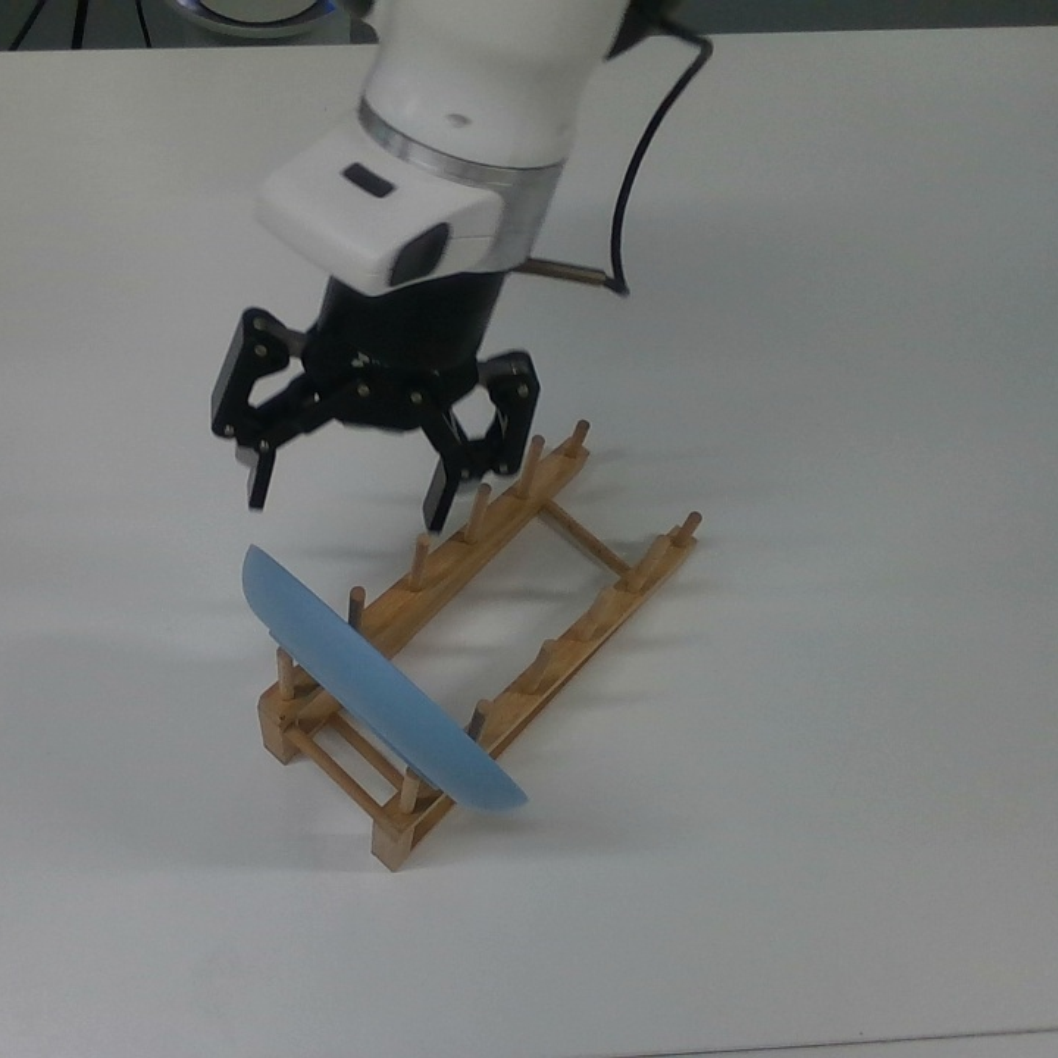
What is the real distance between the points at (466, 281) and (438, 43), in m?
0.102
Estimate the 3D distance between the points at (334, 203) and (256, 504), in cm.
19.7
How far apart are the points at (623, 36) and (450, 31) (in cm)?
15.3
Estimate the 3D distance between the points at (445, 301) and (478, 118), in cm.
8.3
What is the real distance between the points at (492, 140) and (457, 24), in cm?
4.4
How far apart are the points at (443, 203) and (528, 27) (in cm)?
6.8
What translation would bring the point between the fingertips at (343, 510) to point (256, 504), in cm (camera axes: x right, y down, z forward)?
-4.2, -0.3, -2.1
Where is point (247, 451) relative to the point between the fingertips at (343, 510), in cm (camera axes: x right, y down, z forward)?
-4.5, -2.8, -3.9
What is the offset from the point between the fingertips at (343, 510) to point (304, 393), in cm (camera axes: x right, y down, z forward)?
-1.7, -5.5, -4.1
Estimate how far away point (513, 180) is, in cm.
50.3
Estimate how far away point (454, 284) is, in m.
0.538
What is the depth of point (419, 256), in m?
0.496
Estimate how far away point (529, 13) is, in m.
0.458
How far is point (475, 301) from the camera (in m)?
0.549
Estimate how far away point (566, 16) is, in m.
0.461
